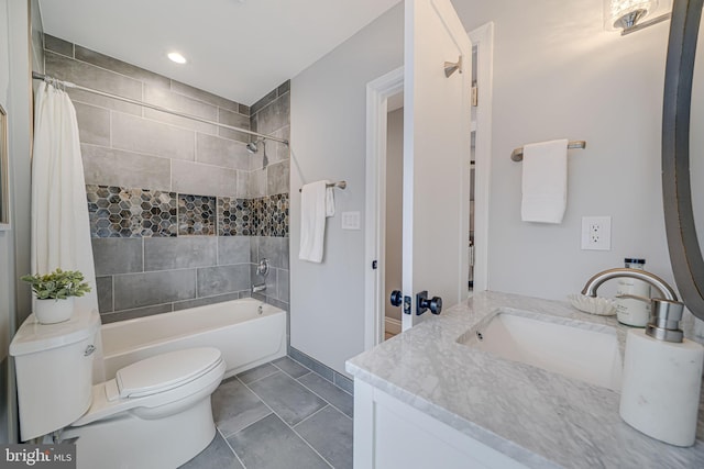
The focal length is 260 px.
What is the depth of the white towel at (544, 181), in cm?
107.3
